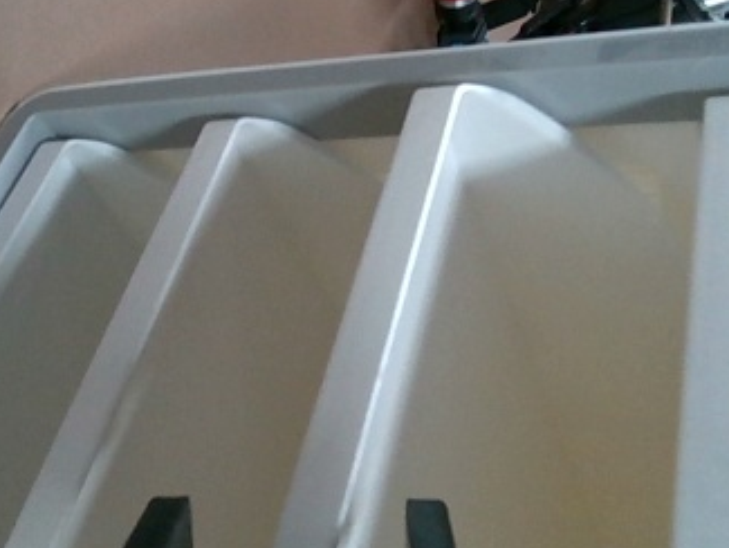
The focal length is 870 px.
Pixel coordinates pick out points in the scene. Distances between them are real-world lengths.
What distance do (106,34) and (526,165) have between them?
7.15 inches

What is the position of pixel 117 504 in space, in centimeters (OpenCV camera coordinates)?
(-5.6, 5.2, 19.8)

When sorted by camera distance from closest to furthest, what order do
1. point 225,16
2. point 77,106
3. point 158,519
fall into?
point 158,519, point 77,106, point 225,16

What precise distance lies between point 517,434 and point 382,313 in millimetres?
107

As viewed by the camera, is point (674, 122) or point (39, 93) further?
point (39, 93)

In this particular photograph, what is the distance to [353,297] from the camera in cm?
18.6

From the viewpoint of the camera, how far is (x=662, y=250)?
23.5 centimetres

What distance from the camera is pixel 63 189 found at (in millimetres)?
272

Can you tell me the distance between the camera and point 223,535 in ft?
0.731

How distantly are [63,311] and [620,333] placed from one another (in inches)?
6.72

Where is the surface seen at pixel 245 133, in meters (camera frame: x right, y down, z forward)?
(-0.033, -0.039, 0.243)

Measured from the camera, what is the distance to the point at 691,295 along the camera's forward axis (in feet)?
0.554

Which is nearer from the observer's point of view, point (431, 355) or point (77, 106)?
point (431, 355)

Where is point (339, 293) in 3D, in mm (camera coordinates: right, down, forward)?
(-8, 6, 269)

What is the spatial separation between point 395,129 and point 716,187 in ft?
0.285

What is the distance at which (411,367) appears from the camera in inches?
7.30

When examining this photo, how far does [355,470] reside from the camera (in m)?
0.164

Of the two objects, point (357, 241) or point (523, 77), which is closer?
point (523, 77)

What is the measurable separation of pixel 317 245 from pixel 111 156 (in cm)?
7.4

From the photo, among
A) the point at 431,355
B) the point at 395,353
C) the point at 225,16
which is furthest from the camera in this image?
the point at 225,16

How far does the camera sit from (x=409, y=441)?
18.7cm

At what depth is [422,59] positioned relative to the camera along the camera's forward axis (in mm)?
224

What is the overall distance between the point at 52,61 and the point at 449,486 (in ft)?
0.653
